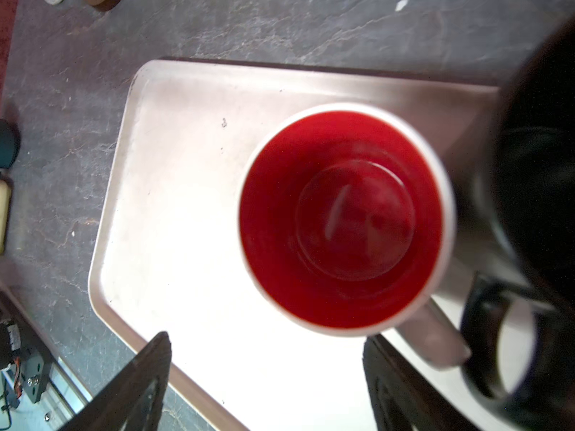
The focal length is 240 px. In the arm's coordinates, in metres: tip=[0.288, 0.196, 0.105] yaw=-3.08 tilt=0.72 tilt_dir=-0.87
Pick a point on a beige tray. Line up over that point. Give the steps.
Beige tray: at (170, 280)
Spot straight below the gripper: (322, 298)
Error right in the picture ~ -0.151 m
Error up in the picture ~ -0.001 m
Picture right, in the arm's axes = (cos(yaw), sin(yaw)) = (cos(-3.08), sin(-3.08)) = (-0.998, -0.062)
Picture up, in the arm's axes = (-sin(yaw), cos(yaw)) = (0.062, -0.998)
Move = error right * picture right + error up * picture up = -0.151 * (-0.998, -0.062) + (-0.001) * (0.062, -0.998) = (0.151, 0.010) m
New position = tip + move = (0.288, 0.196) + (0.151, 0.010) = (0.439, 0.206) m
Distance to move = sqrt(0.151**2 + 0.010**2) = 0.151 m
Lined up to begin with (within 0.02 m)? 0.151 >= 0.02, so no
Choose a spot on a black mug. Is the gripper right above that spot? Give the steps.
Black mug: at (534, 196)
Spot straight below the gripper: (322, 298)
Error right in the picture ~ 0.110 m
Error up in the picture ~ 0.060 m
Picture right, in the arm's axes = (cos(yaw), sin(yaw)) = (cos(-3.08), sin(-3.08)) = (-0.998, -0.062)
Picture up, in the arm's axes = (-sin(yaw), cos(yaw)) = (0.062, -0.998)
Move = error right * picture right + error up * picture up = 0.110 * (-0.998, -0.062) + 0.060 * (0.062, -0.998) = (-0.106, -0.067) m
New position = tip + move = (0.288, 0.196) + (-0.106, -0.067) = (0.182, 0.129) m
Distance to move = sqrt((-0.106)**2 + (-0.067)**2) = 0.125 m
Lined up (within 0.02 m)? 0.125 >= 0.02, so no
